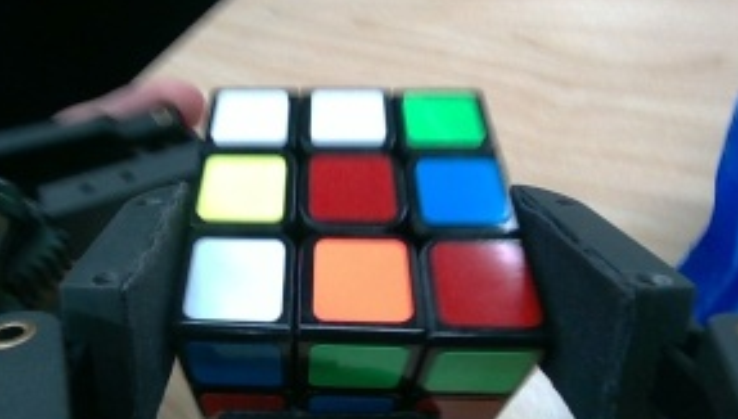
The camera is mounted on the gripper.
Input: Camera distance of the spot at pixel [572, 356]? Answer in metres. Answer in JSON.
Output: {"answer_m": 0.079}
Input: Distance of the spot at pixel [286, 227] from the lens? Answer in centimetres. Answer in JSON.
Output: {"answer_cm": 8.8}
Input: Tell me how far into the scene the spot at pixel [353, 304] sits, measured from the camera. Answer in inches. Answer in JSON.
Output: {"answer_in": 3.2}
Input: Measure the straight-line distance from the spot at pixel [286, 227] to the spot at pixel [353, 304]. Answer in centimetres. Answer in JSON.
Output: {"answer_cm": 1.6}
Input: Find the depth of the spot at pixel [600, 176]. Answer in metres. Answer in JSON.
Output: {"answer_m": 0.244}
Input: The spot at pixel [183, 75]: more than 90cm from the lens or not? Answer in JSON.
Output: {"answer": false}
